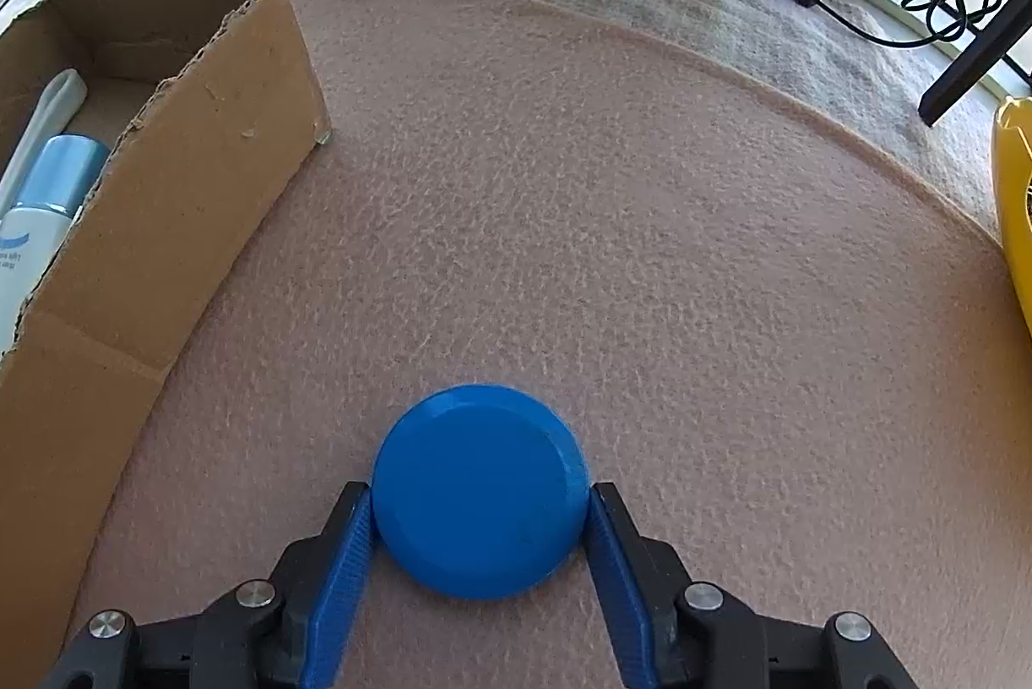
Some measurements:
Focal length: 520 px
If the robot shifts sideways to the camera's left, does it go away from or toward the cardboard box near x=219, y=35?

toward

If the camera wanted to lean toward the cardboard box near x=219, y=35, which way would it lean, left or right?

left

